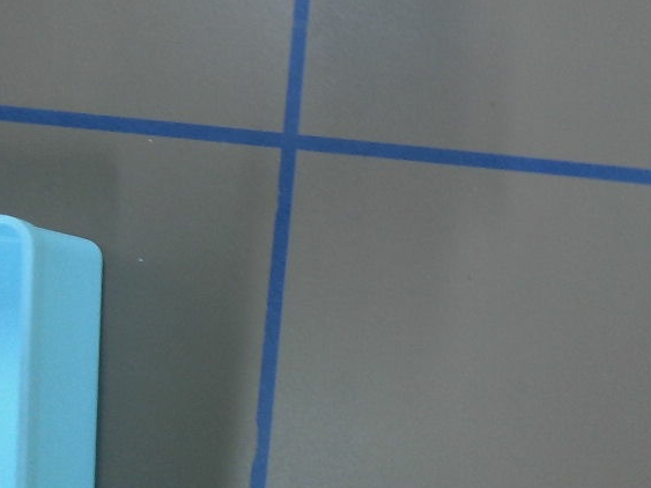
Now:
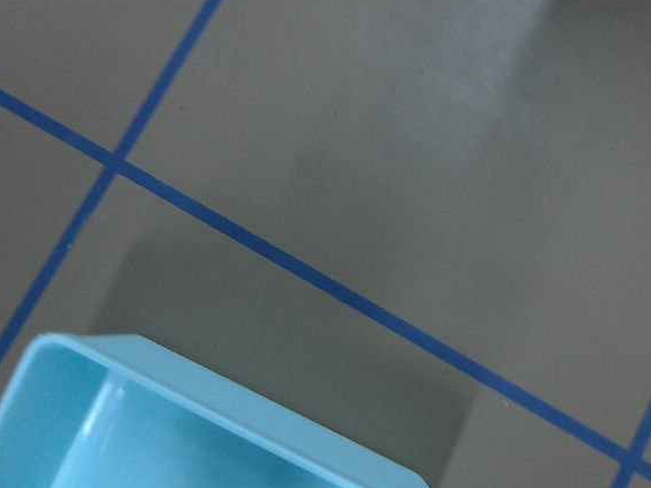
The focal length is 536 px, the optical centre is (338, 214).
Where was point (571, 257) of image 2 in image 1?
out of view
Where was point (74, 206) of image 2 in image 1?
out of view
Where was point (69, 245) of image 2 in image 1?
out of view
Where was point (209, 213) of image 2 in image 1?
out of view
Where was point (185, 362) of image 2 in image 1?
out of view
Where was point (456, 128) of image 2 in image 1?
out of view
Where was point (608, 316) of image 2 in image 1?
[227, 22]
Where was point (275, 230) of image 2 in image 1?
out of view
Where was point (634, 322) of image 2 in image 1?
[254, 18]
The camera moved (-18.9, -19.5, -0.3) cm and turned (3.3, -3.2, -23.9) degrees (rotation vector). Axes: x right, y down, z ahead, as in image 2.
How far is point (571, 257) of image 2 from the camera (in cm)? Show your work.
Match in image 1: out of view, so can't triangulate
Depth by eye ~ 37.8 cm
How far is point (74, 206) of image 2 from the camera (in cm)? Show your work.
Match in image 1: out of view, so can't triangulate
Depth by eye ~ 37.3 cm
